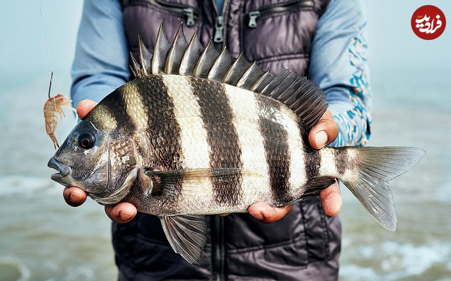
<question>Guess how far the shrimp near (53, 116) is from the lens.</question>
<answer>It's 651 millimetres away.</answer>
